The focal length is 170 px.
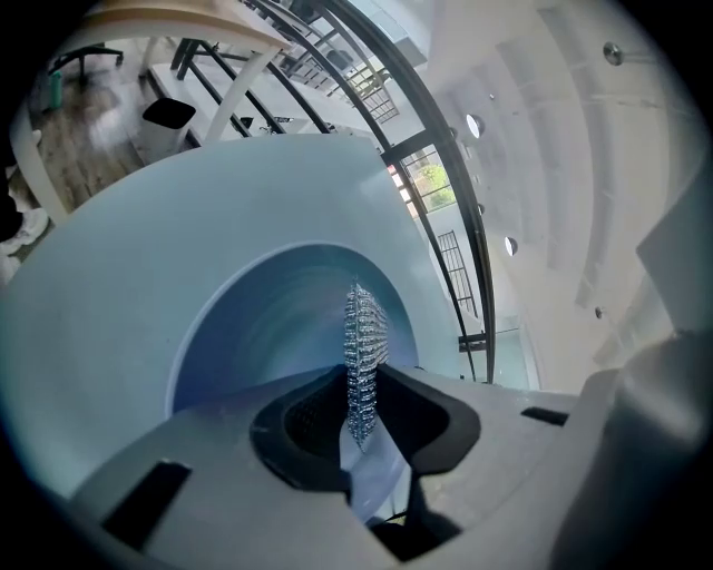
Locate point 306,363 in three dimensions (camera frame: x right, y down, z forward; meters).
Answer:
(-0.041, 0.065, 0.126)

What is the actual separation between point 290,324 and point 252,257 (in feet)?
0.18

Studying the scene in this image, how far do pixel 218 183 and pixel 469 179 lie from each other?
782 millimetres

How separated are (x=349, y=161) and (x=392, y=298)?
269mm

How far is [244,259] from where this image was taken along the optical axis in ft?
0.34

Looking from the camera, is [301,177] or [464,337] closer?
[301,177]

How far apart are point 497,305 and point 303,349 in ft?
21.42

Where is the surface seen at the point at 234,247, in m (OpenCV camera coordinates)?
(-0.083, -0.024, 0.097)

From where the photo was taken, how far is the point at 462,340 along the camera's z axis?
127.8cm

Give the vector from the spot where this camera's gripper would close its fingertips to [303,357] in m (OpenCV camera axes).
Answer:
(-0.052, 0.006, 0.015)

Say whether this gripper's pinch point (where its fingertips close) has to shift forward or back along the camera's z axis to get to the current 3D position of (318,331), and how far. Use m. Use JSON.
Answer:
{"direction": "forward", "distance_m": 0.030}

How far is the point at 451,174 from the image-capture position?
542 mm

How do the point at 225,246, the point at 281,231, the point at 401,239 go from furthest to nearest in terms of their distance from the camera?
the point at 401,239 → the point at 281,231 → the point at 225,246

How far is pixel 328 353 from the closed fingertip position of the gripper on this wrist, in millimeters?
50

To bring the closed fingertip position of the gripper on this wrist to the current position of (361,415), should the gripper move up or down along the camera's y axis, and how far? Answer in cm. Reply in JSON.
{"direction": "down", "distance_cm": 2.7}

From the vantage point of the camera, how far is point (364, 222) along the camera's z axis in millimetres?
265

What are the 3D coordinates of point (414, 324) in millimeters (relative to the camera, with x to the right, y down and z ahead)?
(122, 87, 344)

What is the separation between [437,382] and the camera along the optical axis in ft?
0.23

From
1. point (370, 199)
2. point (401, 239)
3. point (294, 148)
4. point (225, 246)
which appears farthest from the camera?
point (401, 239)

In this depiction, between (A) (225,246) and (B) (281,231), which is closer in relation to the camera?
(A) (225,246)

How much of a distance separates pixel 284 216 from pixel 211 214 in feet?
0.21

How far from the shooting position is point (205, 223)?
0.08 metres

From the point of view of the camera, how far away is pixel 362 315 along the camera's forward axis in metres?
0.10

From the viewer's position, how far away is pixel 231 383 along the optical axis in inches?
3.00

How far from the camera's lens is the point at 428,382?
72 mm

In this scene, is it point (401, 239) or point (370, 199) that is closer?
point (370, 199)

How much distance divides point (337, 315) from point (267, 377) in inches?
3.11
